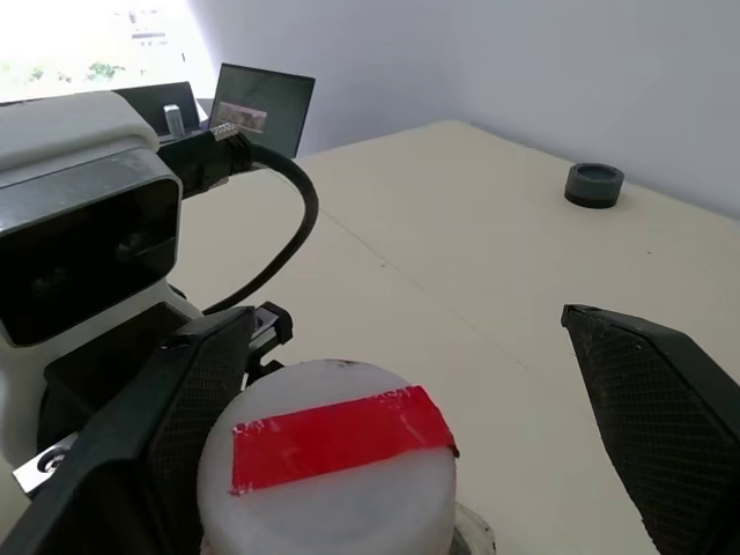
Q1. Depth to the white cap at [330, 464], please. Measure in millimeters.
A1. Roughly 69 mm from the viewpoint.

Q2. Depth to the surface at [182, 449], please. Measure in millimeters.
A2. Roughly 68 mm from the viewpoint.

Q3. Depth to the surface at [407, 470], please. Measure in millimeters.
A3. Roughly 70 mm from the viewpoint.

Q4. Depth to the surface at [295, 494], please. Measure in millimeters.
A4. Roughly 65 mm from the viewpoint.

Q5. Depth to the surface at [276, 379], please. Measure in millimeters.
A5. Roughly 82 mm from the viewpoint.

